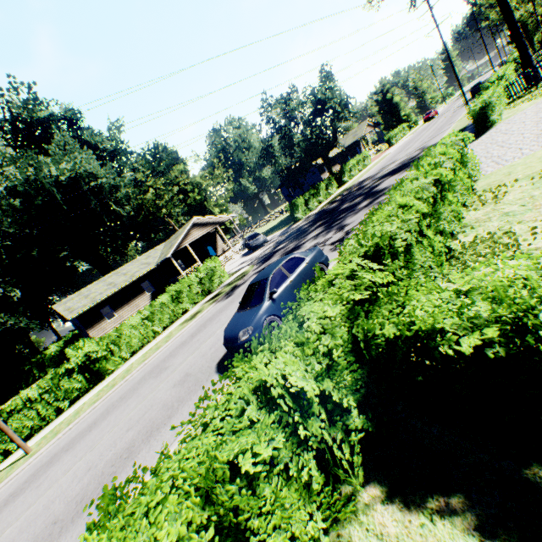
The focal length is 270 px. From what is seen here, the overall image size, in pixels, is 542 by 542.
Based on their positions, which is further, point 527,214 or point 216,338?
point 216,338

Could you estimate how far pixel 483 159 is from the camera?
12055 mm

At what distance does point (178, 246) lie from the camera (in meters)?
31.0

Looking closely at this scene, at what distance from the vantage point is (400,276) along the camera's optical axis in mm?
4949

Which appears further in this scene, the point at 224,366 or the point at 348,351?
the point at 224,366

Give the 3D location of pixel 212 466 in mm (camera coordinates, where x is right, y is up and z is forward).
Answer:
(-496, -1645, 2283)

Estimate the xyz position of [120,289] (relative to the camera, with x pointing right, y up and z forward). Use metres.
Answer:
(-17.19, -2.08, 30.98)

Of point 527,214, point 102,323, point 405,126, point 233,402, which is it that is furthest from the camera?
point 405,126

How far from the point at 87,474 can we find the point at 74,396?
9567 millimetres

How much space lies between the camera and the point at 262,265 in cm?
1973

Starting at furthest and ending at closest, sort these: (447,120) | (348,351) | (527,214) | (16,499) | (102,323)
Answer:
(447,120), (102,323), (16,499), (527,214), (348,351)

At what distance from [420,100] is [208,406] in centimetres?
9530

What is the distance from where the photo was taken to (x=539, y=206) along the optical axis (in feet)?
21.1

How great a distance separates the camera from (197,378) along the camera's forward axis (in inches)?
354

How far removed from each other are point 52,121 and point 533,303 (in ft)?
208

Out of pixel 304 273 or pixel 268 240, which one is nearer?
pixel 304 273

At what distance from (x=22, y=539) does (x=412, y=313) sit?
10.3 m

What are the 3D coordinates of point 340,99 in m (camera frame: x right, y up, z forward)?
(8.53, 21.20, 33.50)

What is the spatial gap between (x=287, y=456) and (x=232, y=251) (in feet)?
109

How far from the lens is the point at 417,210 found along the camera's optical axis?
6.21m

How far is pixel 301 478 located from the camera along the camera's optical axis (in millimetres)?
2754

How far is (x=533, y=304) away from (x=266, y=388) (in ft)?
8.76

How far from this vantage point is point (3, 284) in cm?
3281
